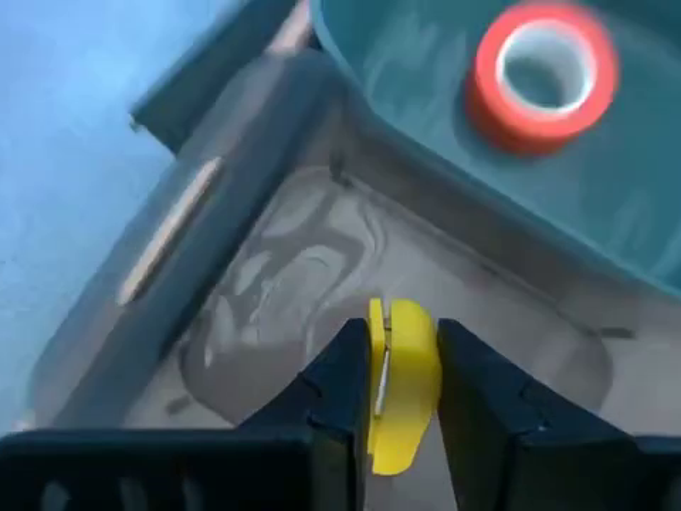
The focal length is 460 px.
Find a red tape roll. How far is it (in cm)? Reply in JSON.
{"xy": [552, 34], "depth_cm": 20.0}
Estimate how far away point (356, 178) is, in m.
0.21
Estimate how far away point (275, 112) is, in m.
0.17
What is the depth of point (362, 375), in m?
0.08
